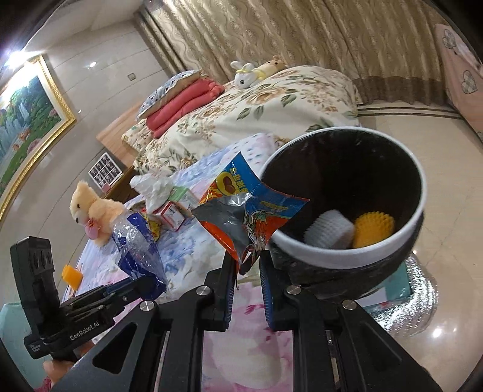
1. narrower than 0.9 in, the small box located at [168, 213]?
No.
2. Which of the two, the teddy bear located at [91, 211] or the yellow spiky ball, is further from the camera?
The teddy bear is the farther one.
3. How far from the camera would you say the small box located at [168, 213] is?
Maybe 11 in.
